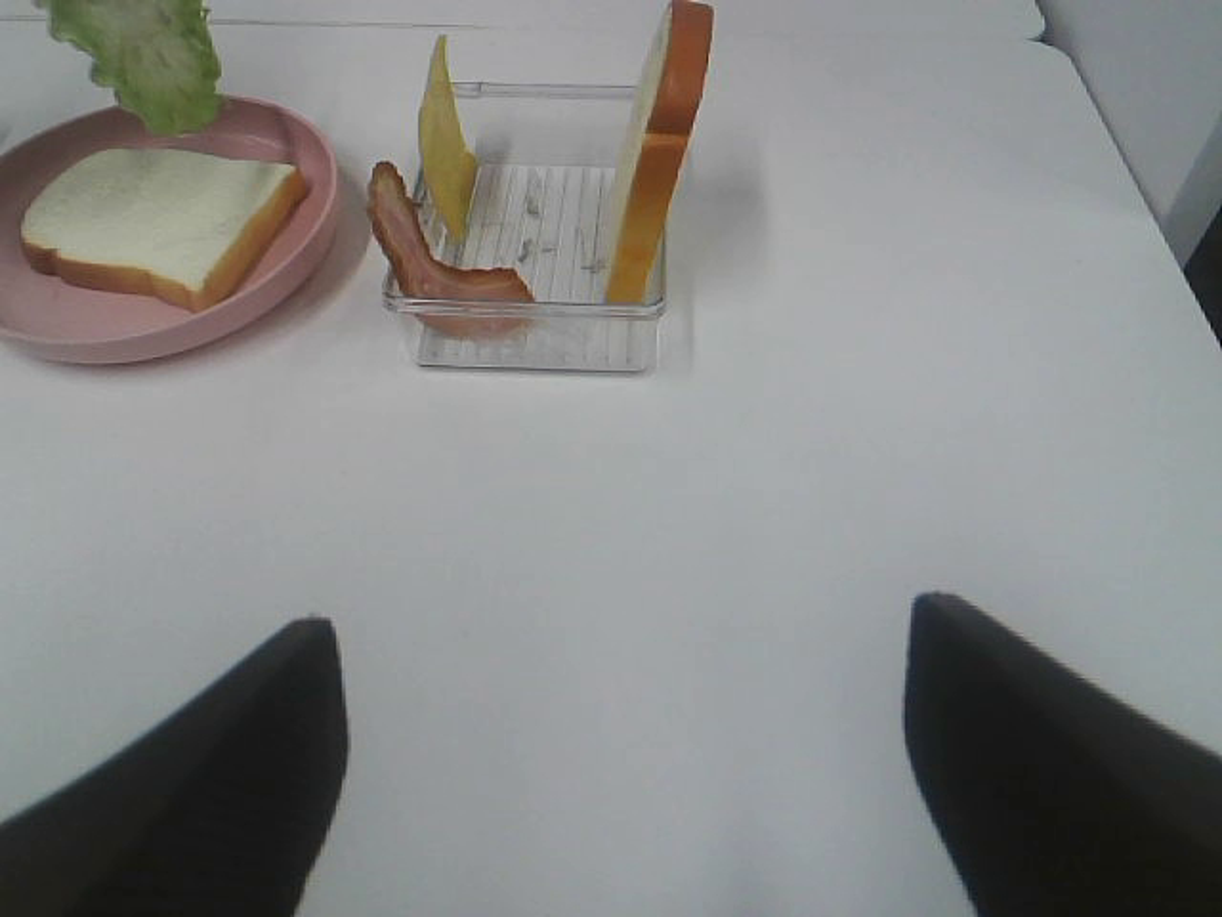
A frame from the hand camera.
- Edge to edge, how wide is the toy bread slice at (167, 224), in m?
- 0.130m.
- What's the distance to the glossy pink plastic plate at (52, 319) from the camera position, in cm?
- 49.1cm.
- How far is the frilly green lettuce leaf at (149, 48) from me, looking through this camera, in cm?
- 47.0cm.
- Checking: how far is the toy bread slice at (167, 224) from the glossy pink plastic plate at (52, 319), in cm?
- 7.4cm.
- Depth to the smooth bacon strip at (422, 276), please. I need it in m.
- 0.449m.
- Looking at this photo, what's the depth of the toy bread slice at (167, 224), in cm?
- 50.4cm.
